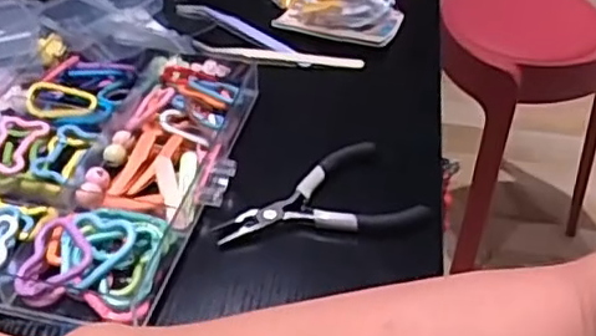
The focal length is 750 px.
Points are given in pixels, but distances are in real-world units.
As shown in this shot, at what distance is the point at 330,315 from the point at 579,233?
123.0cm

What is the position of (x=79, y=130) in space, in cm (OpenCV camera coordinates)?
(-13.1, -2.2, 45.5)

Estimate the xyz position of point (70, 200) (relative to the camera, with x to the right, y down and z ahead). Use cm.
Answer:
(-12.3, 1.8, 41.0)

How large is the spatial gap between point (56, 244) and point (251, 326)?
0.149 meters

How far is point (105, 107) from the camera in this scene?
1.531 ft

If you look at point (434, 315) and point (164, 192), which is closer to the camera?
point (434, 315)

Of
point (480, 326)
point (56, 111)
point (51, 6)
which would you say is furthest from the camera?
point (51, 6)

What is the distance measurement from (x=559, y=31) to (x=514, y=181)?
488 millimetres

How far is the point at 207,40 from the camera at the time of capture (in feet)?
1.790

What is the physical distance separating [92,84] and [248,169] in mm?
187

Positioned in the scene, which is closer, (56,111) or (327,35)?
(56,111)

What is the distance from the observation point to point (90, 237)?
1.231 ft

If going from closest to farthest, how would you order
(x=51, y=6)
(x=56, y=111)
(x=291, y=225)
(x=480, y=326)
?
(x=480, y=326), (x=291, y=225), (x=56, y=111), (x=51, y=6)

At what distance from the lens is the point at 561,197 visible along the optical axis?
1.483 m

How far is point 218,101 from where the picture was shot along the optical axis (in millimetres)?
469

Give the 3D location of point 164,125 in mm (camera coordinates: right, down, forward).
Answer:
(-79, -25, 453)

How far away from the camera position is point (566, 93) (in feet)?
3.707

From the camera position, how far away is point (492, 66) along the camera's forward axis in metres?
1.101

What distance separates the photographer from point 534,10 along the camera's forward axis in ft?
3.646

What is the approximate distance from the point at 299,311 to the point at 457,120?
1355 millimetres

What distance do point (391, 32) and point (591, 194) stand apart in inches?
41.35

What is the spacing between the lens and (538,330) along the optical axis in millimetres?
291
